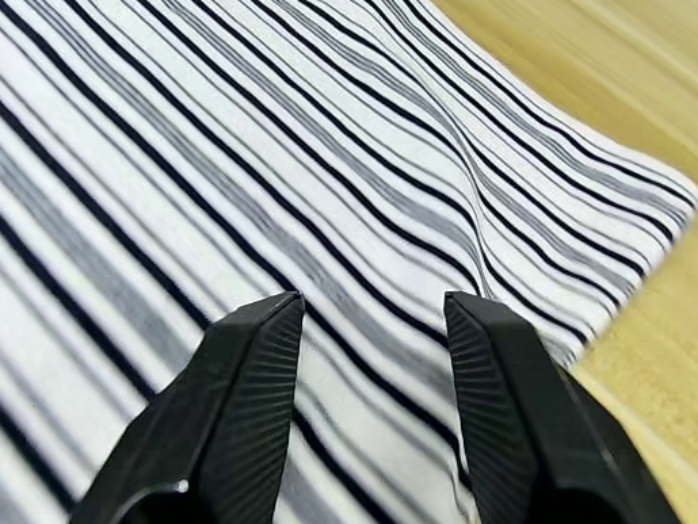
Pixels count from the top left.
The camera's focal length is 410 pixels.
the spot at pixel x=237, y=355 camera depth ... 7 cm
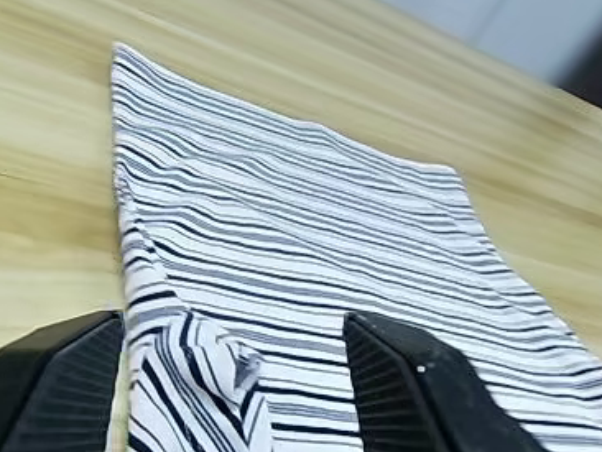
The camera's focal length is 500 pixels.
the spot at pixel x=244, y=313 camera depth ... 22 cm
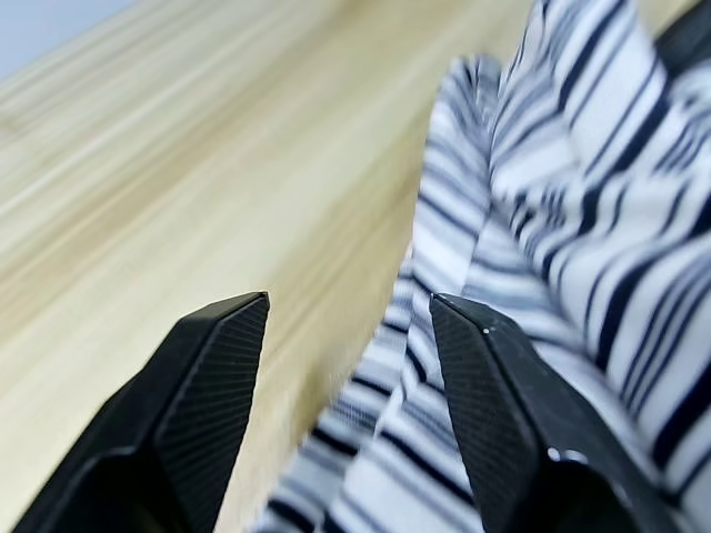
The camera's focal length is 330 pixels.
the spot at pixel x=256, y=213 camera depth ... 17 cm
